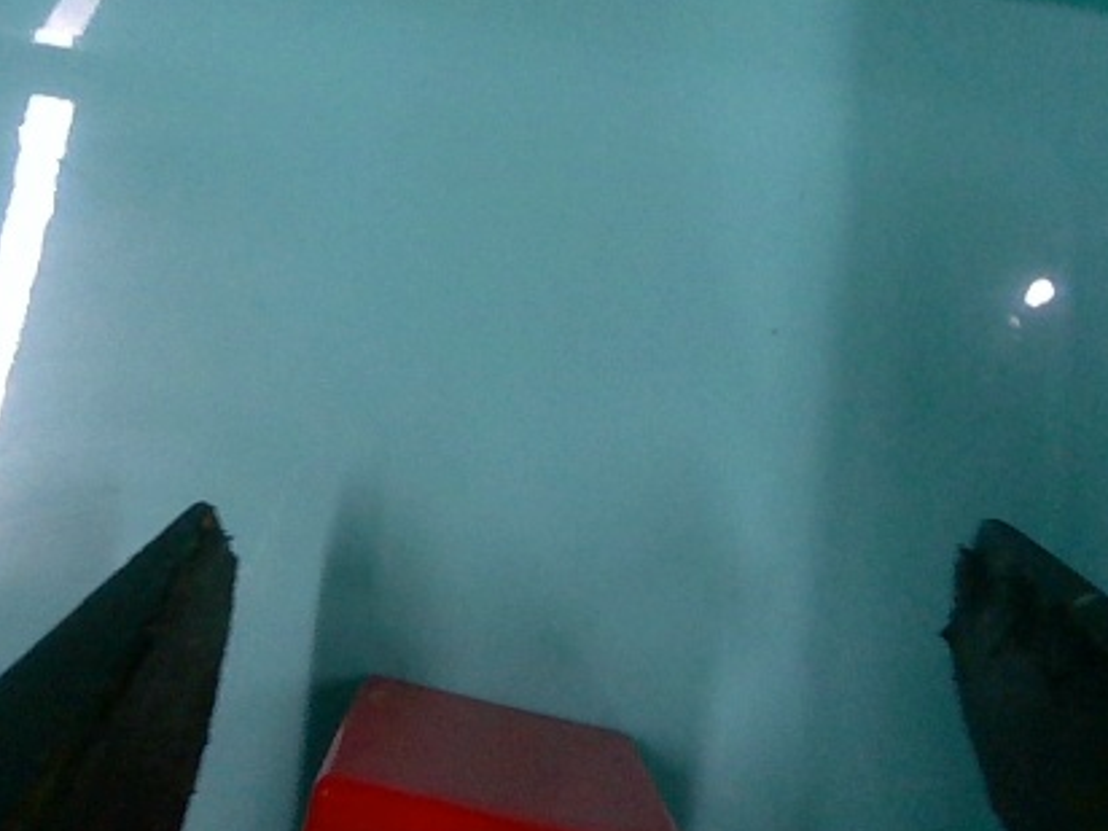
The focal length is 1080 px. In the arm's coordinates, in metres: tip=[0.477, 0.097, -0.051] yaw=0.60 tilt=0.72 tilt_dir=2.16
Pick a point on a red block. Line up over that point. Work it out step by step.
Red block: pixel (445, 786)
Going straight down, the gripper lands at: (564, 505)
Gap right in the picture ≈ -0.012 m
Gap up in the picture ≈ -0.023 m
Picture right, in the arm's axes = (cos(yaw), sin(yaw)) = (cos(0.60), sin(0.60)) = (0.825, 0.565)
Picture up, in the arm's axes = (-sin(yaw), cos(yaw)) = (-0.565, 0.825)
Move = gap right * picture right + gap up * picture up = -0.012 * (0.825, 0.565) + (-0.023) * (-0.565, 0.825) = (0.003, -0.026) m
New position = tip + move = (0.477, 0.097) + (0.003, -0.026) = (0.480, 0.071) m
Distance to move = sqrt(0.003^2 + (-0.026)^2) = 0.026 m
Lined up to begin with (within 0.02 m)? 0.026 >= 0.02, so no
